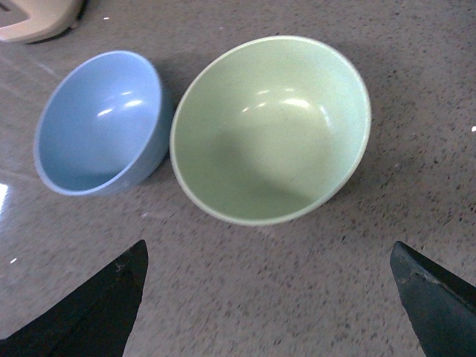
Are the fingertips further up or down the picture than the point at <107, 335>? up
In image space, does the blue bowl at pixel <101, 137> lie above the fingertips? yes
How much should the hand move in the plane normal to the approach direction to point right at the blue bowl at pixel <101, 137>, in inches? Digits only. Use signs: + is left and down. [5.8, 1.6]
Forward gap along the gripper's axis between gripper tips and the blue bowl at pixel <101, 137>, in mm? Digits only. 203
